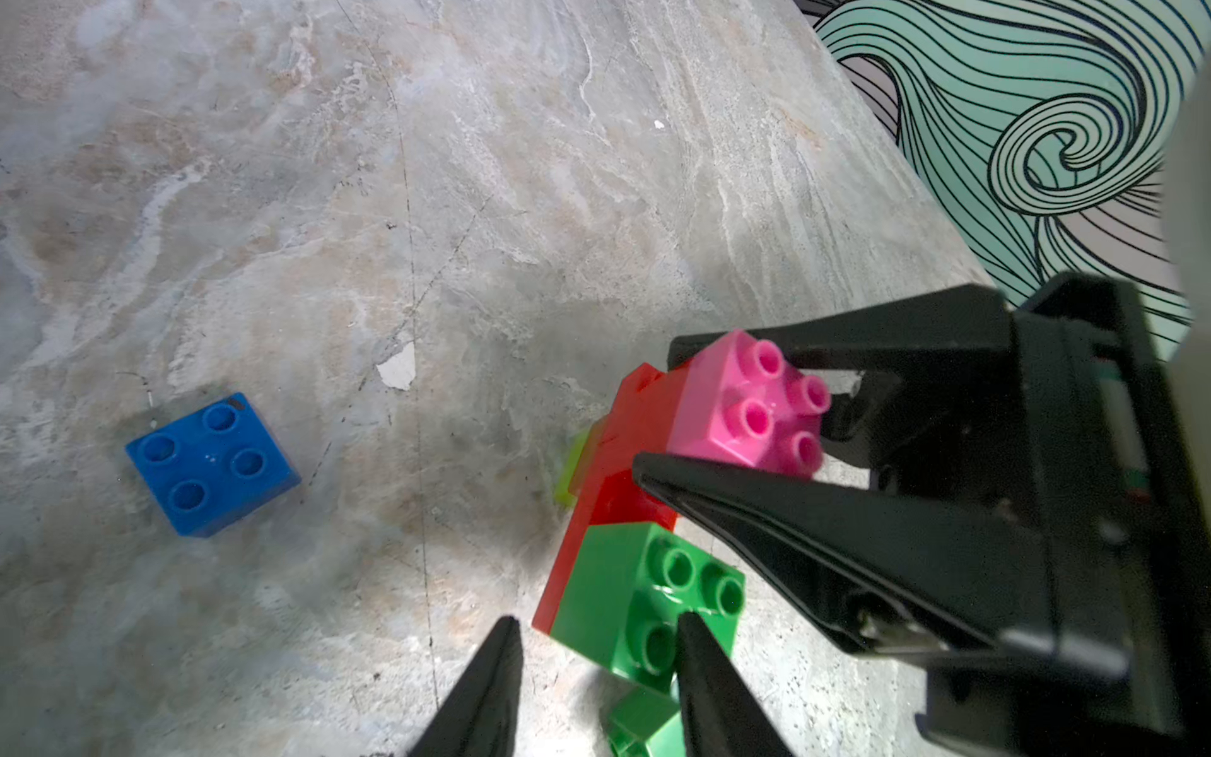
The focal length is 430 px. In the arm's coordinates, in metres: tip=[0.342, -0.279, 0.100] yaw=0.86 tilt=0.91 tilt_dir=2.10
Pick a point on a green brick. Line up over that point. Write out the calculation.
Green brick: pixel (641, 591)
Spot straight below the gripper: (585, 622)
Offset right in the image: about 0.009 m
Offset up in the image: about 0.006 m
Image right, in the arm's axes = (cos(yaw), sin(yaw)) = (cos(0.86), sin(0.86)) = (0.652, 0.758)
Image up, in the arm's axes = (-sin(yaw), cos(yaw)) = (-0.758, 0.652)
Move = offset right * image right + offset up * image up = 0.009 * (0.652, 0.758) + 0.006 * (-0.758, 0.652) = (0.001, 0.011) m
Target = tip + move = (0.342, -0.279) + (0.001, 0.011) = (0.343, -0.268) m
Length of the move = sqrt(0.001^2 + 0.011^2) = 0.011 m
Lined up already (within 0.02 m)? 0.011 < 0.02, so yes
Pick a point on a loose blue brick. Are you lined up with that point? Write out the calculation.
Loose blue brick: pixel (209, 462)
Spot straight below the gripper: (585, 622)
Offset right in the image: about -0.104 m
Offset up in the image: about 0.041 m
Image right, in the arm's axes = (cos(yaw), sin(yaw)) = (cos(0.86), sin(0.86)) = (0.652, 0.758)
Image up, in the arm's axes = (-sin(yaw), cos(yaw)) = (-0.758, 0.652)
Move = offset right * image right + offset up * image up = -0.104 * (0.652, 0.758) + 0.041 * (-0.758, 0.652) = (-0.099, -0.052) m
Target = tip + move = (0.342, -0.279) + (-0.099, -0.052) = (0.243, -0.331) m
Length of the move = sqrt((-0.099)^2 + (-0.052)^2) = 0.112 m
Lined up (within 0.02 m)? 0.112 >= 0.02, so no
